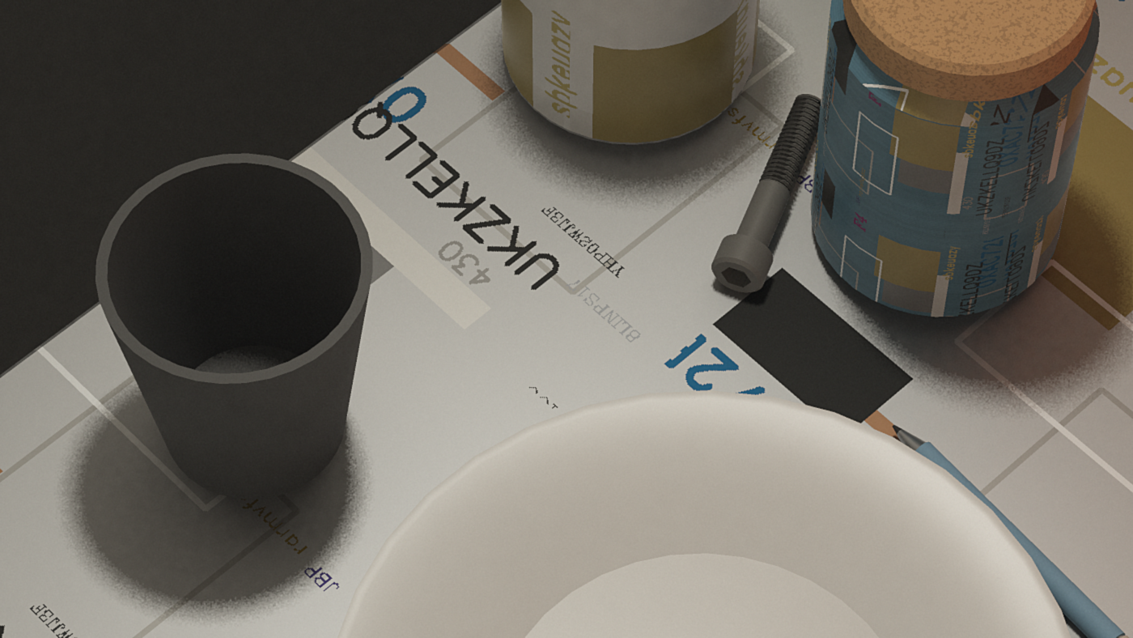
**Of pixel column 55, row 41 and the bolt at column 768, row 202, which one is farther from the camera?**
pixel column 55, row 41

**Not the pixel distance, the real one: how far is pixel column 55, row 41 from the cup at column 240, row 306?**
roughly 19.2 inches

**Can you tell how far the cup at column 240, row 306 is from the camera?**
roughly 39.6 inches

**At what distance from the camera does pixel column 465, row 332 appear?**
roughly 40.4 inches

